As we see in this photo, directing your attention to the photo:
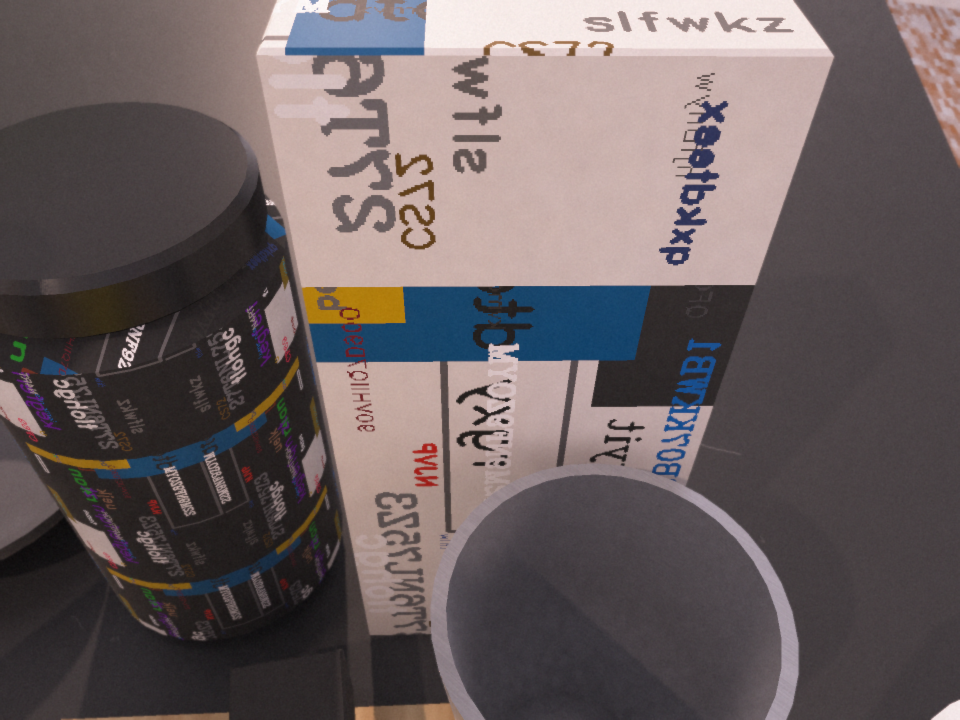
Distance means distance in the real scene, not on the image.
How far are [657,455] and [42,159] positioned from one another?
15.2 cm

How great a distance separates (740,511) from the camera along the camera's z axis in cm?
28.3

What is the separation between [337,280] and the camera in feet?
0.47

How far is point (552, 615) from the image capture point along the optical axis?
0.21 m

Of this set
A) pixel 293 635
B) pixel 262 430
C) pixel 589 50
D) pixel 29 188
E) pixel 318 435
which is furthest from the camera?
pixel 293 635

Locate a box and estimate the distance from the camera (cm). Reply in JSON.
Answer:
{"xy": [523, 238], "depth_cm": 13.8}

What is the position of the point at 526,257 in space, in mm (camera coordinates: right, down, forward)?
(8, -18, 141)

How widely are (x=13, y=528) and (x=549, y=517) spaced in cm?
19.8

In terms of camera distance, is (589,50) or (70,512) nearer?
(589,50)

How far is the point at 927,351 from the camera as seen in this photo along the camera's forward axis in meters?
0.34

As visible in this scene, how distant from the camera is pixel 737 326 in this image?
0.15 metres

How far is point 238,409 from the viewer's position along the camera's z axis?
0.597ft

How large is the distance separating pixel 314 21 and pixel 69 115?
97 millimetres

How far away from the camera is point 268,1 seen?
58.9cm

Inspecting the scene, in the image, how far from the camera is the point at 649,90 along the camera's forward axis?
0.389 feet

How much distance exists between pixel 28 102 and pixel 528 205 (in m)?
0.47

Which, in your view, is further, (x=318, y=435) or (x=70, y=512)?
(x=318, y=435)

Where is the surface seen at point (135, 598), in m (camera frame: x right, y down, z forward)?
(-0.099, 0.069, 0.228)
